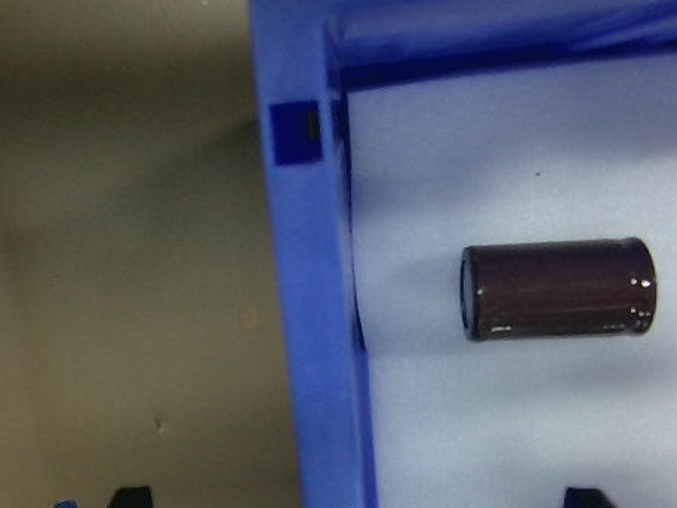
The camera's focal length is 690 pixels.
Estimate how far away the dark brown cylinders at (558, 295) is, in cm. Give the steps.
True span ≈ 2.8 cm
Edge pixels: (556, 242), (560, 337)
Apparent span = √((560 - 556)² + (337 - 242)²) = 95 px
Depth = focal length × true span / apparent span = 690 × 2.8 / 95 = 20.3 cm
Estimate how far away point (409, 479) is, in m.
0.243
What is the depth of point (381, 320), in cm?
23.0
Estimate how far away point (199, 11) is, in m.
0.237
